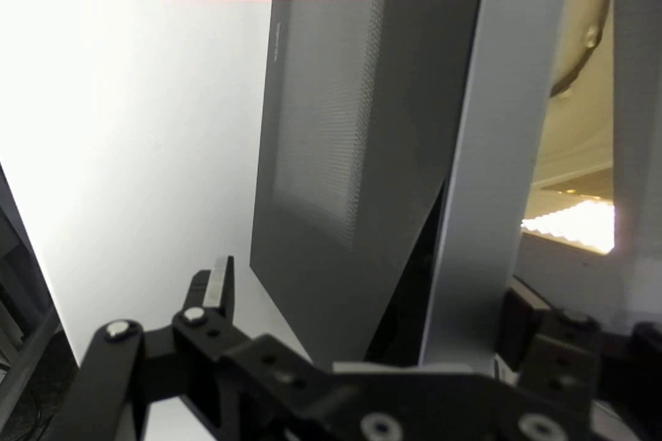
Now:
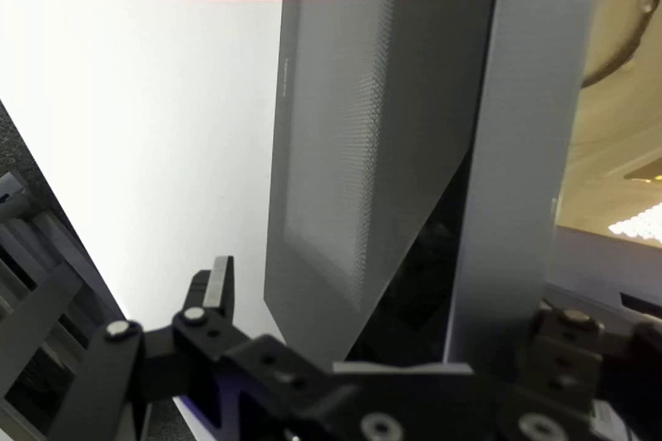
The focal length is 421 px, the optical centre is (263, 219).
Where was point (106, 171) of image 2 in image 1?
[40, 92]
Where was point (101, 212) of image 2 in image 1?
[28, 134]
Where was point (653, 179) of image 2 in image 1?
[564, 192]
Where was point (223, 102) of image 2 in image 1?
[177, 48]
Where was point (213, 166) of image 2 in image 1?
[155, 112]
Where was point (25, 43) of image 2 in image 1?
out of view
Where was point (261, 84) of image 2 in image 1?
[219, 39]
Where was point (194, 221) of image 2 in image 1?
[126, 163]
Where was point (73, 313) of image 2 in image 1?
[1, 270]
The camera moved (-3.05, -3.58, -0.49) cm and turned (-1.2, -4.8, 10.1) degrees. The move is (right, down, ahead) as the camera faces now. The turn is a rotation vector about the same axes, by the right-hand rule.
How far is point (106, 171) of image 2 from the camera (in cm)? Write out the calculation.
Same point in image 1: (40, 92)
Lens distortion: small
Corrected for the turn = (40, 92) rotated by (1.2, 4.8, -10.1) degrees = (64, 125)
Disparity in y = 125 - 171 = -46 px
Pixels from centre = 125 - 219 = -94 px
Depth = (focal length * move down - pixels from centre * move ahead) / disparity = (421 * (-3.58) - (-94) * (-0.49)) / (-46) = (-1507.18 - 46.06) / (-46) = -1553.24 / (-46) = 33.8 cm
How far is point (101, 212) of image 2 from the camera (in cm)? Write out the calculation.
Same point in image 1: (28, 134)
Lens distortion: small
Corrected for the turn = (28, 134) rotated by (1.2, 4.8, -10.1) degrees = (60, 167)
Disparity in y = 167 - 212 = -45 px
Pixels from centre = 167 - 219 = -52 px
Depth = (focal length * move down - pixels from centre * move ahead) / disparity = (421 * (-3.58) - (-52) * (-0.49)) / (-45) = (-1507.18 - 25.48) / (-45) = -1532.66 / (-45) = 34.1 cm
